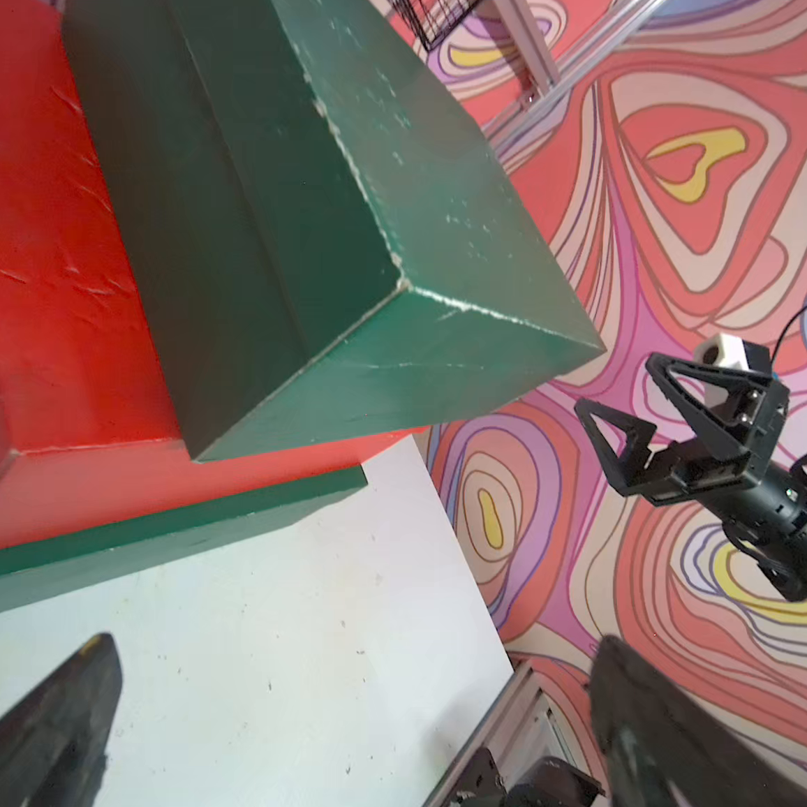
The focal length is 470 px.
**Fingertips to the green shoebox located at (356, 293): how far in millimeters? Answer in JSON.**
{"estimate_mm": 87}

